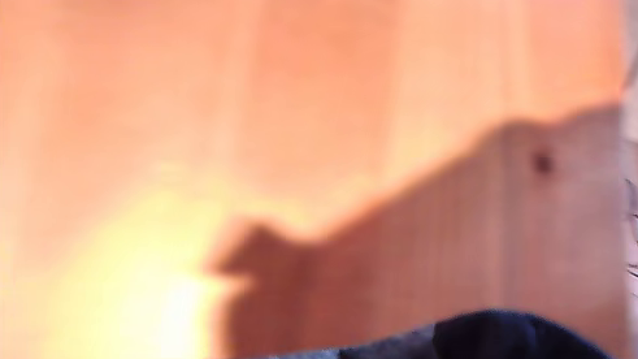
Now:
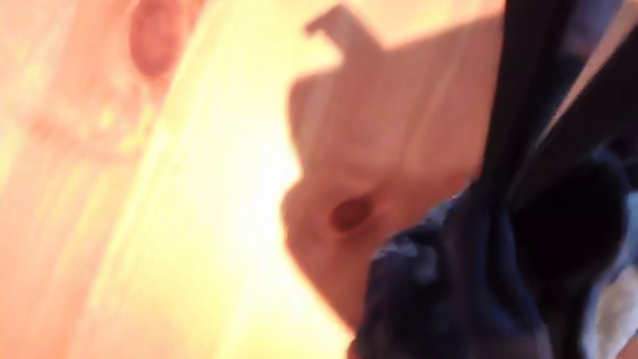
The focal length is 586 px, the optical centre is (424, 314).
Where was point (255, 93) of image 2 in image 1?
out of view
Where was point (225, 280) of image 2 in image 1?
out of view
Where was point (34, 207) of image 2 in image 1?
out of view
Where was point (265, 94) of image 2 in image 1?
out of view
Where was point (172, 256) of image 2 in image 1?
out of view
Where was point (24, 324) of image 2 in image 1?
out of view
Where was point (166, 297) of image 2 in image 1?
out of view
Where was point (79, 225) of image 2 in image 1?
out of view
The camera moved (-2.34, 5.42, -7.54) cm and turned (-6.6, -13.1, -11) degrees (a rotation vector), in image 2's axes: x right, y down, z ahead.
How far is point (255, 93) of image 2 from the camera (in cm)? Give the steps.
Match in image 1: out of view, so can't triangulate
Depth by eye ≈ 21.7 cm
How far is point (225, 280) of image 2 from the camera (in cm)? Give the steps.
Match in image 1: out of view, so can't triangulate
Depth by eye ≈ 20.9 cm
